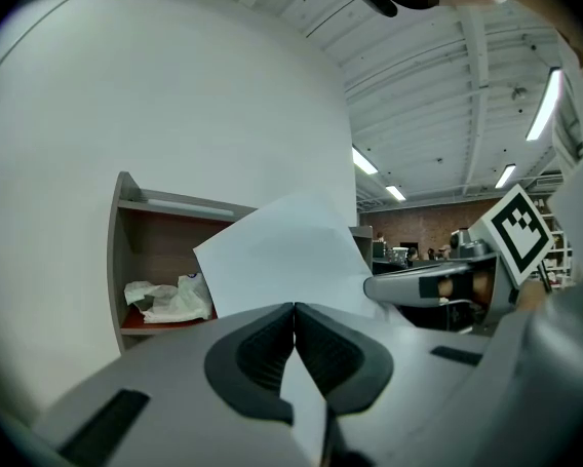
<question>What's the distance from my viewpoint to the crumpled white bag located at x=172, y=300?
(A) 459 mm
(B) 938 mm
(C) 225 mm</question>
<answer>C</answer>
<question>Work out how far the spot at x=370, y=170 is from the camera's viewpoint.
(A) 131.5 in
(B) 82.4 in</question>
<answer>B</answer>
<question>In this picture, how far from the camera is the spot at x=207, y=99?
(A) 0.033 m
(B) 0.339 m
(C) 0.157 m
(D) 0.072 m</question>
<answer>B</answer>
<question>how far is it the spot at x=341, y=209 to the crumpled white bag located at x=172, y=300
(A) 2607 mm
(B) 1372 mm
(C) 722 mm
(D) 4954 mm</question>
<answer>C</answer>
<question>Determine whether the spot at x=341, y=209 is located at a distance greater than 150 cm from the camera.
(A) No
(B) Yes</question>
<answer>A</answer>
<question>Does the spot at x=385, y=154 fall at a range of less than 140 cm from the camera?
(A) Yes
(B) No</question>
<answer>B</answer>
